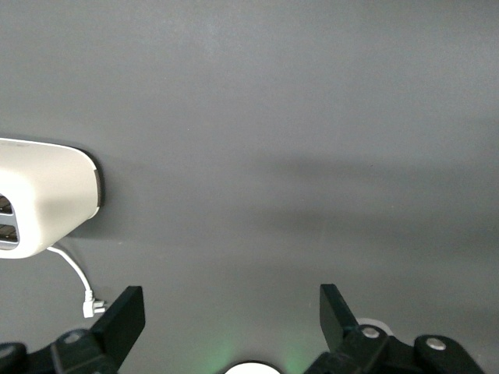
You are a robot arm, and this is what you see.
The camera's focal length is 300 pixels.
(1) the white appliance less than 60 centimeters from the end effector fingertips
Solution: Yes
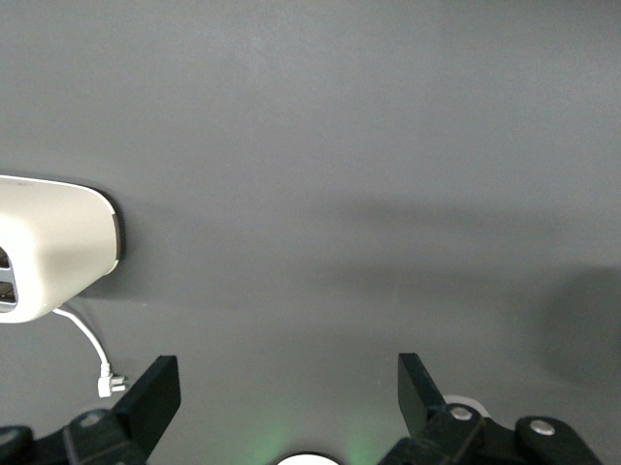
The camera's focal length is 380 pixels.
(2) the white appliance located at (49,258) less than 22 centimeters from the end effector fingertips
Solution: No
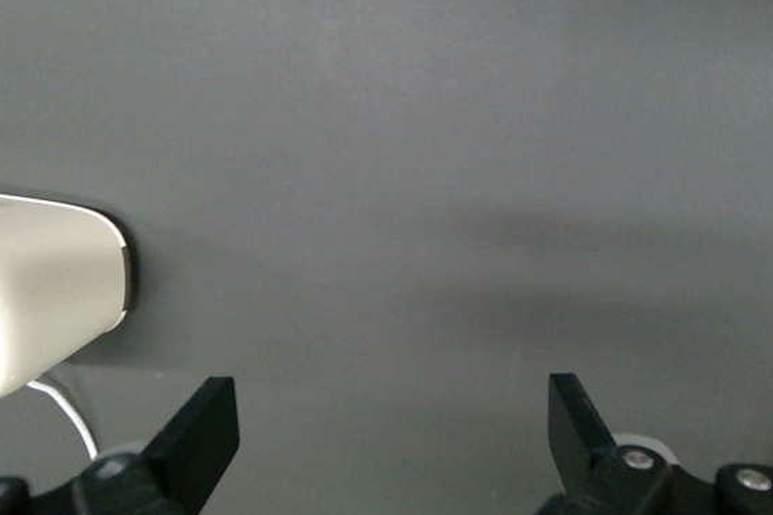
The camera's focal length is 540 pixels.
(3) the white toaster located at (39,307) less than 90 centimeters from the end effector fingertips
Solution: Yes
